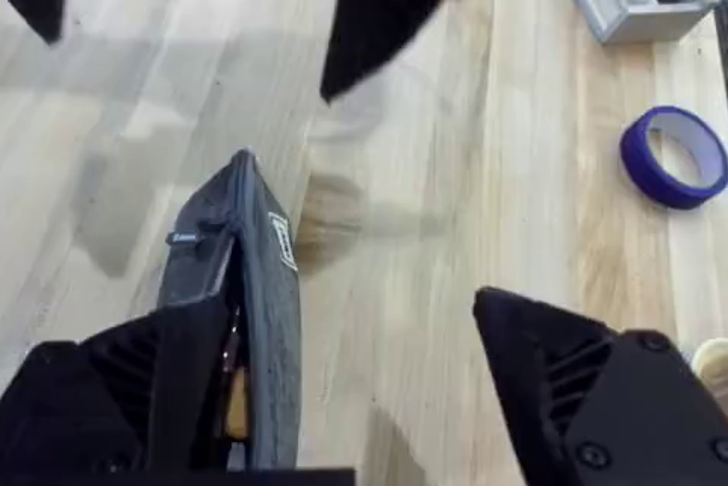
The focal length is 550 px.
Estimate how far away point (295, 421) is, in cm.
31.0
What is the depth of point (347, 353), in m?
0.38
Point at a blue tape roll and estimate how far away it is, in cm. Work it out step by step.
Location: (671, 120)
Opposite edges: (640, 119), (709, 197)
Size in pixels = √((709 − 640)² + (197 − 119)²) = 104 px
Real size ≈ 9.1 cm
Distance = focal length × real size ÷ size in pixels = 550 × 9.1 ÷ 104 = 48.1 cm
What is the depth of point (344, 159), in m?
0.43
